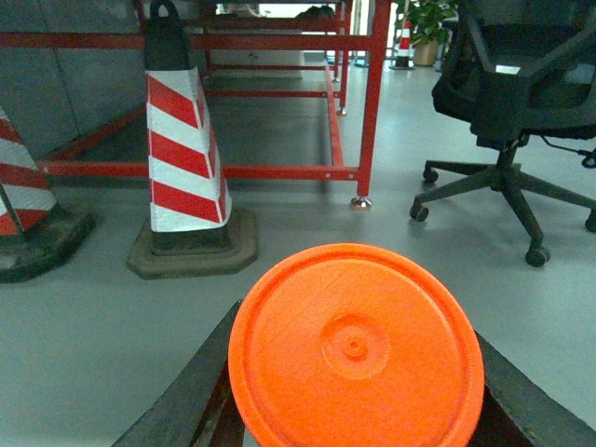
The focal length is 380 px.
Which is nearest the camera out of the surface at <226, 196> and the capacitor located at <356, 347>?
The capacitor located at <356, 347>
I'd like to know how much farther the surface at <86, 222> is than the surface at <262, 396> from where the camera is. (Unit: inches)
Around 44.2 in
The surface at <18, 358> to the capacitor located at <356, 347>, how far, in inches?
Around 38.6 in
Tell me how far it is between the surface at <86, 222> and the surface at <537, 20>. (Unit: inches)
Around 55.5 in
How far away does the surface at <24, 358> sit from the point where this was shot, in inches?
Around 31.1 in
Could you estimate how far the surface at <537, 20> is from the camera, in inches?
Around 37.4 in
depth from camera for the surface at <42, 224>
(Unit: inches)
Around 42.6 in
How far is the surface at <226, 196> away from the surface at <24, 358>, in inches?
Around 24.1 in
